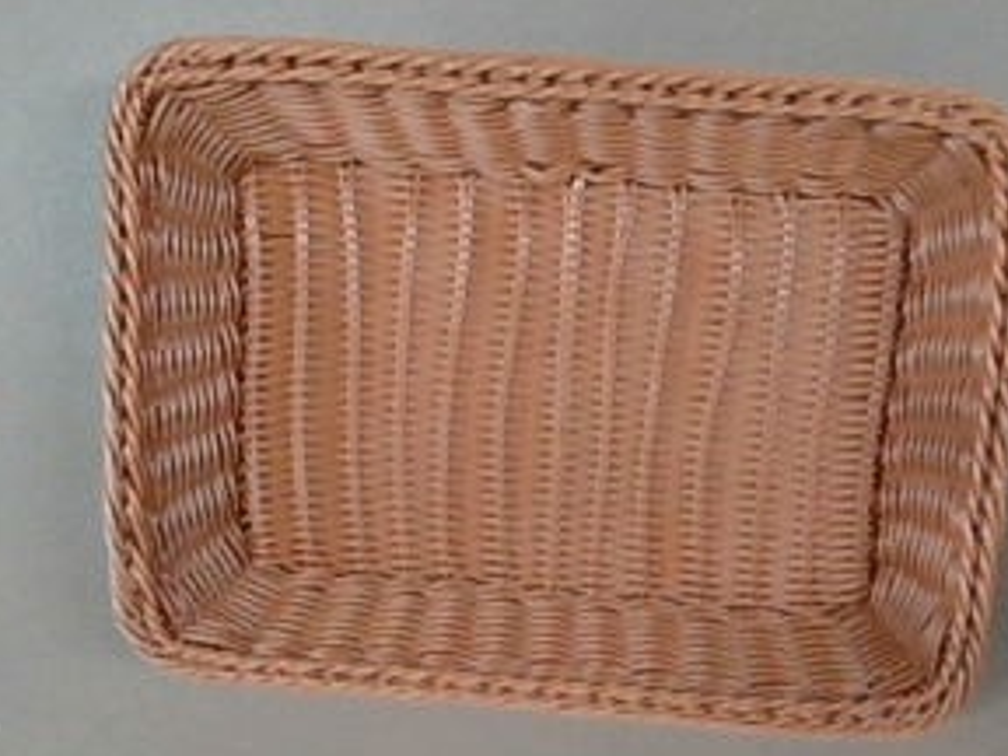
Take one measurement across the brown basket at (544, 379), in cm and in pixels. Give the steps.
Real size ≈ 24.3 cm
Opposite edges: (529, 701), (580, 59)
Apparent size = sqrt((580 - 529)^2 + (701 - 59)^2) = 644 px
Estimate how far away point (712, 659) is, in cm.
55.7
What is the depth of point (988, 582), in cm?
52.1
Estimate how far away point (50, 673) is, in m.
0.609
